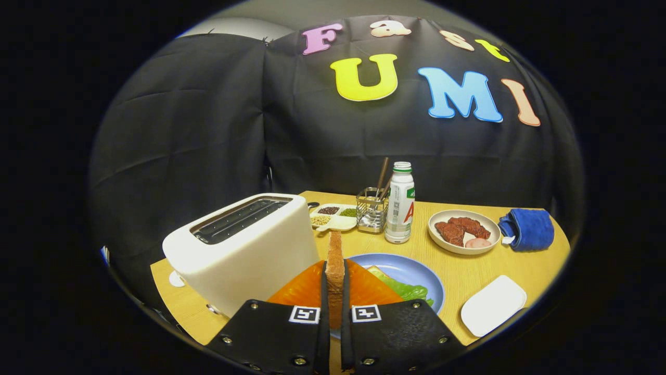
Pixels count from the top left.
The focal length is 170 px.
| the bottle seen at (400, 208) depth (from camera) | 12.9 in |
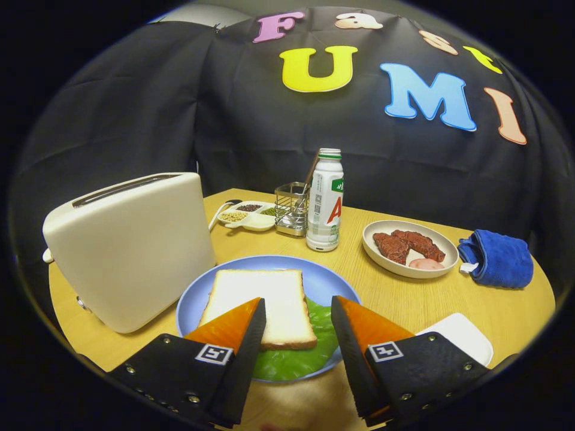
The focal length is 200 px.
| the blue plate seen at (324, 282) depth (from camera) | 9.5 in |
